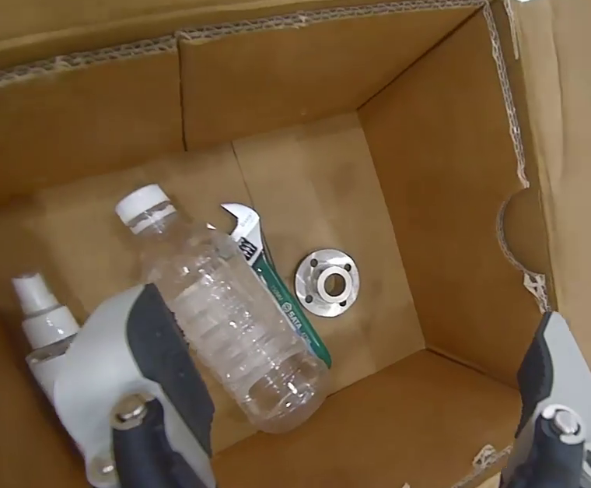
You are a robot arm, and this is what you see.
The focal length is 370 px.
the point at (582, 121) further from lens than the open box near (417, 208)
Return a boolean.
False
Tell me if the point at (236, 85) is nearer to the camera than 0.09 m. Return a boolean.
False
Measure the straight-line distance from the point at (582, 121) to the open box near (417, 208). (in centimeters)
12.3
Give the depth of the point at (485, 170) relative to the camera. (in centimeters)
20.8
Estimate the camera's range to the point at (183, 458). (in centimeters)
7.6
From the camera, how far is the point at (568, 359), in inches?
3.4
